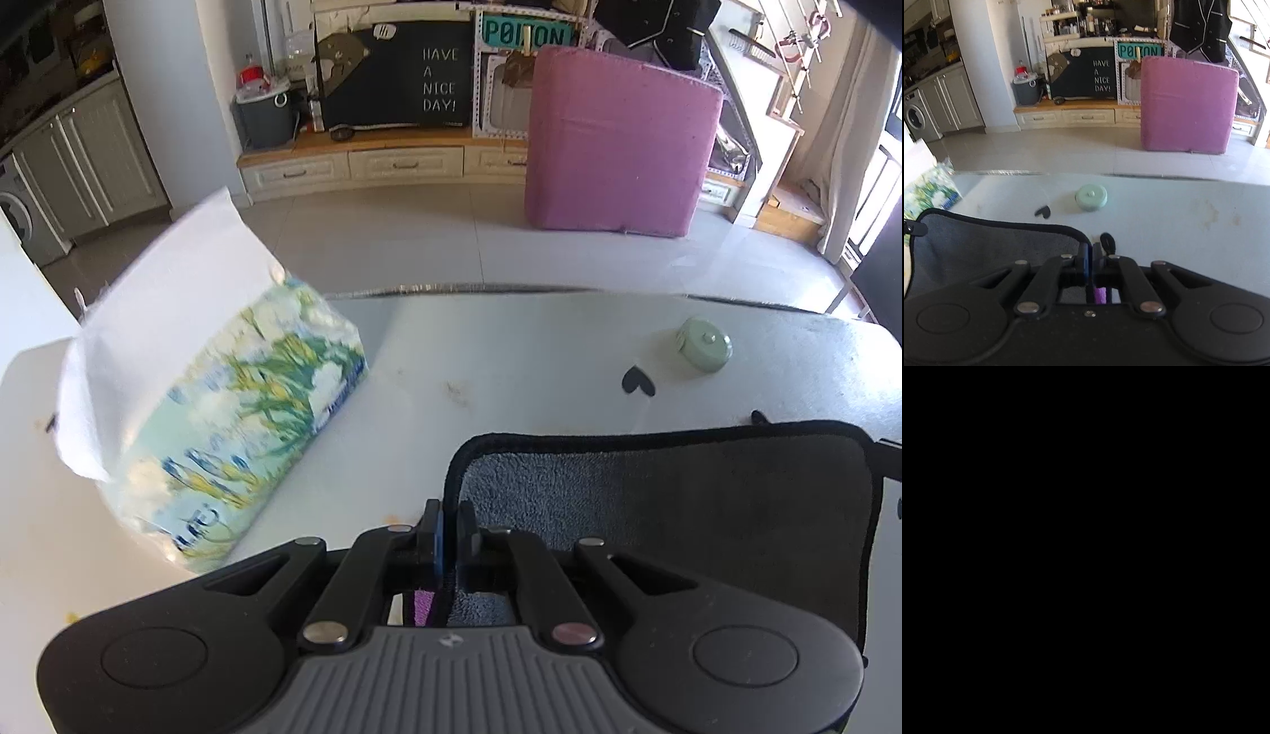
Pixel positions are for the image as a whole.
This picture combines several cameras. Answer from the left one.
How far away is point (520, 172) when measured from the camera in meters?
1.594

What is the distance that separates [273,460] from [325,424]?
6.3 centimetres

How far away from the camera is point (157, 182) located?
4.699ft

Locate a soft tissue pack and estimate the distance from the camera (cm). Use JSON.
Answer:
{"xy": [237, 430], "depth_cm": 19.5}

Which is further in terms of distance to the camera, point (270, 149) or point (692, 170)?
point (270, 149)

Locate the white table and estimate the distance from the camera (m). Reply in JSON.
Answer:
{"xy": [509, 362], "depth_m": 0.294}

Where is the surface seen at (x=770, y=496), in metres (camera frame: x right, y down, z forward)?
(0.196, 0.051, 0.197)

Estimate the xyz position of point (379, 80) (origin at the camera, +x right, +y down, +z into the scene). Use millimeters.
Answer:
(-276, -1309, 1271)

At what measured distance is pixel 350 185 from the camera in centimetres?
162.1

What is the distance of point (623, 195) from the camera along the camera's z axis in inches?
54.85

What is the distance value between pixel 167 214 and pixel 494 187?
1.651m

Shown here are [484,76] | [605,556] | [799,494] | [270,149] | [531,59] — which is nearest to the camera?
[605,556]

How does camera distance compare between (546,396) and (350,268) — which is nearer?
(546,396)

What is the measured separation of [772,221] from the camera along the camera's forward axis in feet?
5.389

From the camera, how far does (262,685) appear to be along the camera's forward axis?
45 mm

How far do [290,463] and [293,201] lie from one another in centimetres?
180.3

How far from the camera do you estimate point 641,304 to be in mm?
327

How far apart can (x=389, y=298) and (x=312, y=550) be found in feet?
0.871

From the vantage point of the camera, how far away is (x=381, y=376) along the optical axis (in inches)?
11.30

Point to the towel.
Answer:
[665,509]
